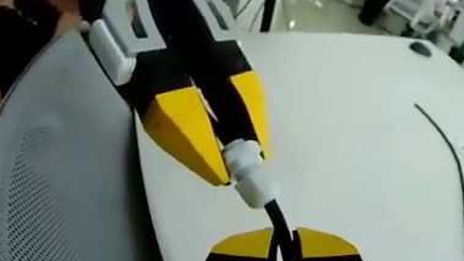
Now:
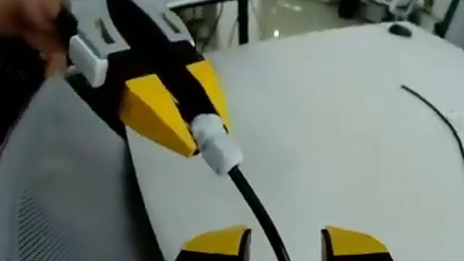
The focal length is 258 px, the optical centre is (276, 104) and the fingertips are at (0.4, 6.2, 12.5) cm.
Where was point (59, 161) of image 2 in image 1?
[61, 126]
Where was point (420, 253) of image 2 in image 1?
out of view
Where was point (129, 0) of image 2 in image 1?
out of view
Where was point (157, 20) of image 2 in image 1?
[203, 8]
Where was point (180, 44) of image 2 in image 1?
[226, 45]
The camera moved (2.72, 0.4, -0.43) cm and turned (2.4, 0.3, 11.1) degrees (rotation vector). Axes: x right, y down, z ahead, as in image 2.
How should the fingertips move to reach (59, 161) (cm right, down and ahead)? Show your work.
Same point in image 1: (61, 126)
Lens distortion: too large to triangulate
Estimated depth ≈ 20.5 cm
Right of the camera ≈ -24.1 cm
Down from the camera ≈ 6.3 cm
From the fingertips = (right, down, depth) - fingertips = (-24.1, 6.3, 20.5) - (0.4, 6.2, 12.5) = (-24.5, 0.1, 8.0) cm
Between the fingers? no
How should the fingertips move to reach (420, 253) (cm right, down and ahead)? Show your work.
Same point in image 1: out of view, so can't triangulate
Estimated depth ≈ 24.6 cm
Right of the camera ≈ 18.1 cm
Down from the camera ≈ 18.6 cm
From the fingertips = (right, down, depth) - fingertips = (18.1, 18.6, 24.6) - (0.4, 6.2, 12.5) = (17.7, 12.4, 12.1) cm
Between the fingers? no
